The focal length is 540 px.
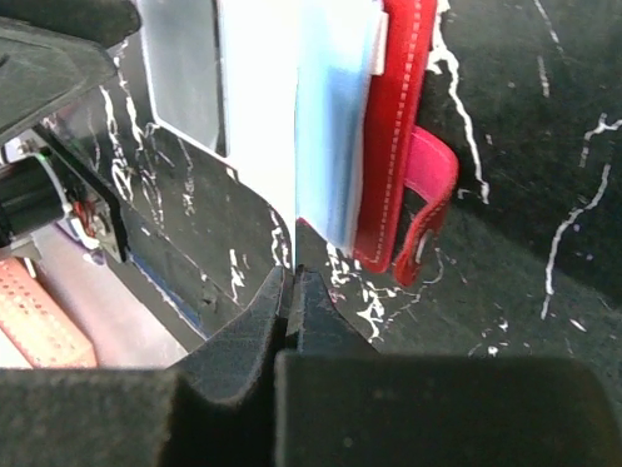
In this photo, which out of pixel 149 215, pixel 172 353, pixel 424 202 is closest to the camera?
pixel 424 202

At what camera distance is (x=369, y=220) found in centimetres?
19.3

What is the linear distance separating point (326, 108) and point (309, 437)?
0.503ft

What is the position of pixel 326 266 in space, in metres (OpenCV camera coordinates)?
(0.007, 0.014, 0.238)

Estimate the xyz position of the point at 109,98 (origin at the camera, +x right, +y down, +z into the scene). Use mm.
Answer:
(-125, -84, 337)

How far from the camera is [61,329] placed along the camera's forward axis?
806 mm

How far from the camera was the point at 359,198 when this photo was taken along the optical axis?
19.0cm

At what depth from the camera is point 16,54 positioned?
0.598ft

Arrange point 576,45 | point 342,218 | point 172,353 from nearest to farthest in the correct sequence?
1. point 576,45
2. point 342,218
3. point 172,353

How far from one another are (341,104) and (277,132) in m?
0.035

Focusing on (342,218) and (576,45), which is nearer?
(576,45)

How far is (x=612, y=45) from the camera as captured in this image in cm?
11.3

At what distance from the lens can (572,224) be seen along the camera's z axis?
140 mm

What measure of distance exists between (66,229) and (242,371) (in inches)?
22.27

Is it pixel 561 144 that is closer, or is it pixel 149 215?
pixel 561 144

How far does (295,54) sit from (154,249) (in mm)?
268

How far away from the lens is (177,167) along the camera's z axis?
30.6cm

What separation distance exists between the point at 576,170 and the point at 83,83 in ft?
0.532

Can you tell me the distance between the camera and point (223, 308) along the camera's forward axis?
13.85 inches

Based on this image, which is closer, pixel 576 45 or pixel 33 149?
pixel 576 45

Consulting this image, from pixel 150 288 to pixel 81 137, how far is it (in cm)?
13.0

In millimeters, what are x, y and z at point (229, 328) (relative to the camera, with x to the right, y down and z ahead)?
(-14, 16, 95)

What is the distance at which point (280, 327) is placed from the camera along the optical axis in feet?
0.321
